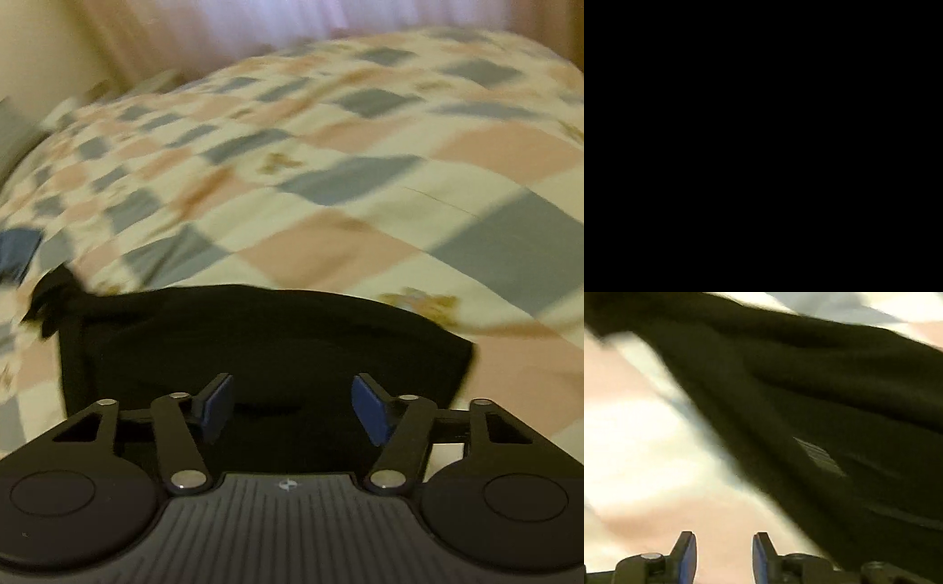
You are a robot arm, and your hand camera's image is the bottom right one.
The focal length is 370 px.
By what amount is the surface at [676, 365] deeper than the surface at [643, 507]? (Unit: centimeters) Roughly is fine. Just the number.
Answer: 8
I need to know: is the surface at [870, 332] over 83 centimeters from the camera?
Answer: No.
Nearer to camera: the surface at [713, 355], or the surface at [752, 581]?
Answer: surface at [752, 581]
